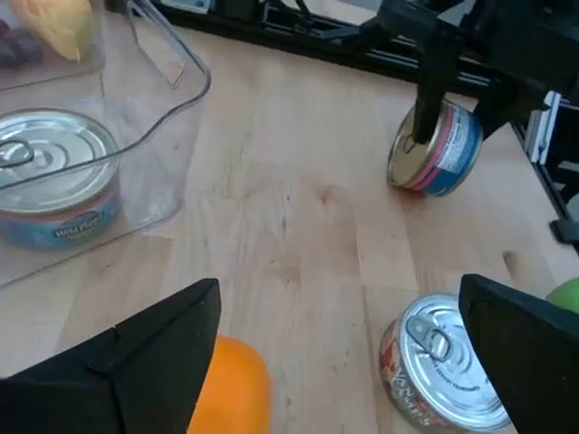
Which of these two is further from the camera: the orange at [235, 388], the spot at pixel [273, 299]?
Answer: The spot at pixel [273, 299]
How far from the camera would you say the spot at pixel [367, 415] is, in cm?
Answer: 23.1 centimeters
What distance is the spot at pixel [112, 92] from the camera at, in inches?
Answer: 13.8 inches
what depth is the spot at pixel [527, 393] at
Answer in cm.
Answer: 7.7 centimeters
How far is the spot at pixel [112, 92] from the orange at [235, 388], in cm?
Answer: 29.4 centimeters
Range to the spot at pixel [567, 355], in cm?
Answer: 6.7 centimeters
